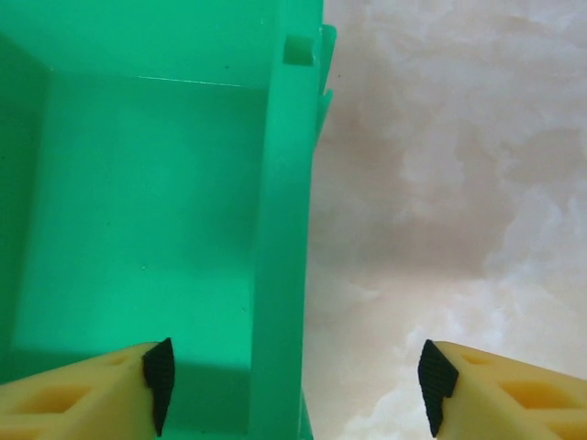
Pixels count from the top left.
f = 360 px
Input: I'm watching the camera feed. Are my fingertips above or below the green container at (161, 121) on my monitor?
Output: Below
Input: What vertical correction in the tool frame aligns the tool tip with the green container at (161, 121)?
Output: Up by 4.6 cm
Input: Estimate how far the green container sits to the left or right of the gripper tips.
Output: Left by 5.5 cm
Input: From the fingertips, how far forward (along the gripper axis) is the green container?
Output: 8.5 cm
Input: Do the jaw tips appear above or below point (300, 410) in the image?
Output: Above
